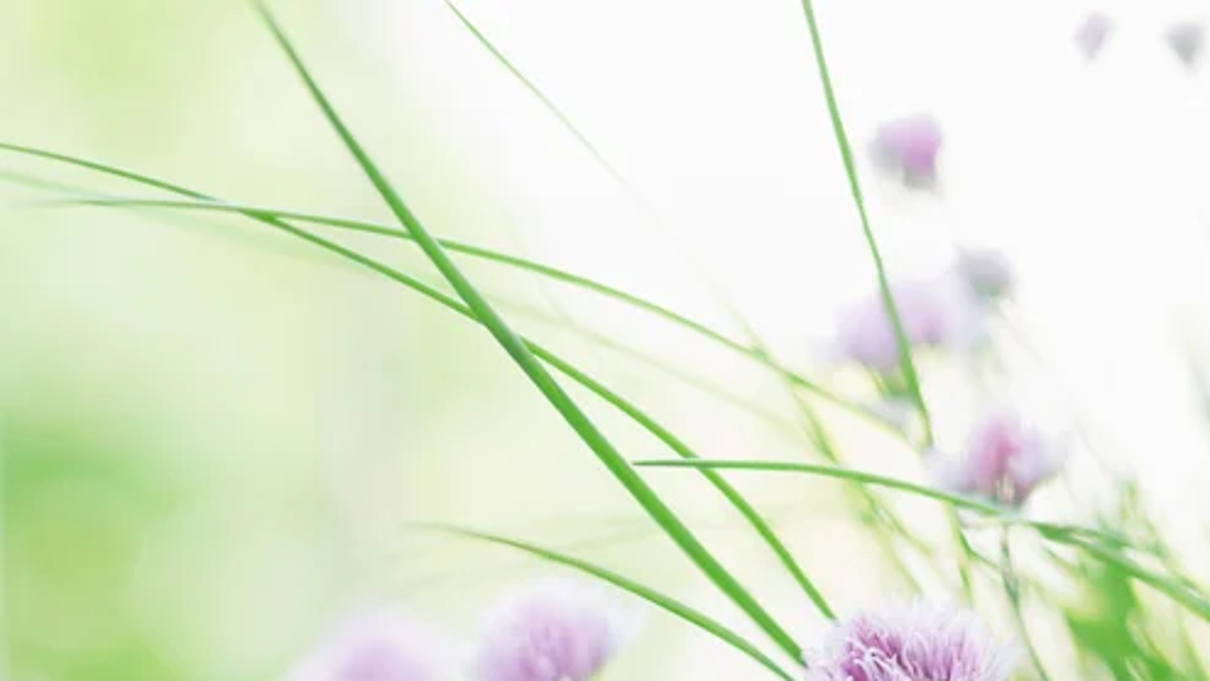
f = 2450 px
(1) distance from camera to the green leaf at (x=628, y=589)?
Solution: Maybe 36.1 centimetres.
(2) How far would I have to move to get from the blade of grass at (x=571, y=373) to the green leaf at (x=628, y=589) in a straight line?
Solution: Somewhere around 3.3 centimetres.
